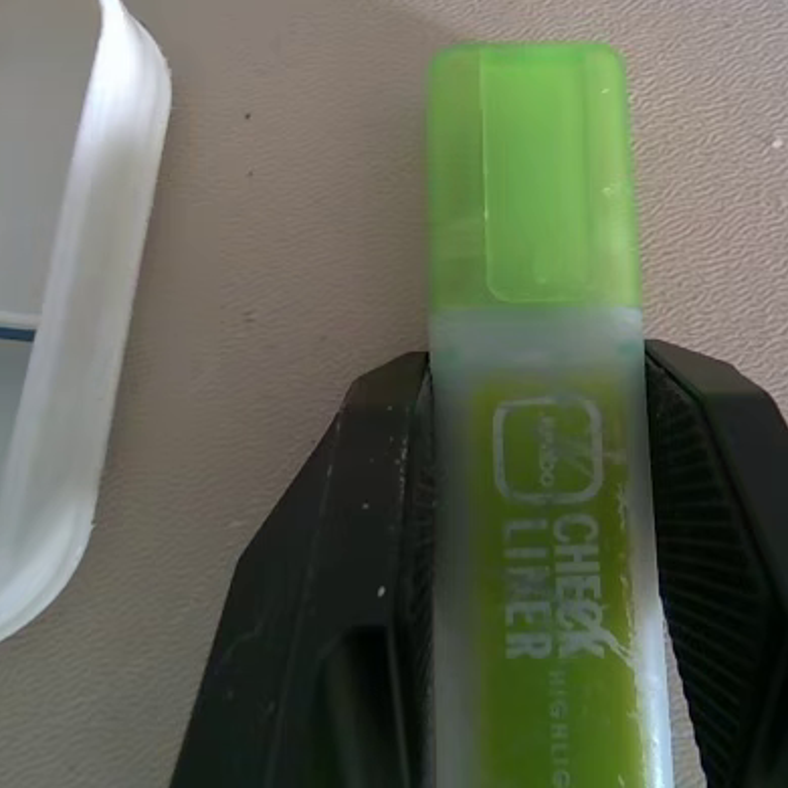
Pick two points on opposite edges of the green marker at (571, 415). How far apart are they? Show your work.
Real size ≈ 2.2 cm
Endpoints: (437, 417), (645, 415)
Size in the image = √((645 − 437)² + (417 − 415)²) = 208 px
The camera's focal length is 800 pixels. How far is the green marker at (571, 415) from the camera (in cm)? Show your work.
Distance from the camera = focal length × real size / size in the image = 800 × 2.2 / 208 = 8.5 cm
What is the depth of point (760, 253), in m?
0.108
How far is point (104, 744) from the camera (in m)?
0.091
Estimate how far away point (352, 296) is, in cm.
10.7
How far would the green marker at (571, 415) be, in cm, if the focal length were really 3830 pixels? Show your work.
Distance from the camera = focal length × real size / size in the image = 3830 × 2.2 / 208 = 40.5 cm
